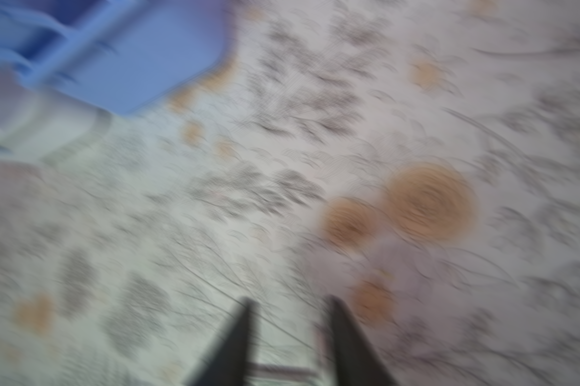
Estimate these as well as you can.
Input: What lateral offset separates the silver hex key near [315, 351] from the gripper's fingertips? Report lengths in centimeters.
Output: Right: 1.4cm.
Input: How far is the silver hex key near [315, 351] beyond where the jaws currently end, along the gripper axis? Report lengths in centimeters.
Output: 0.6cm.
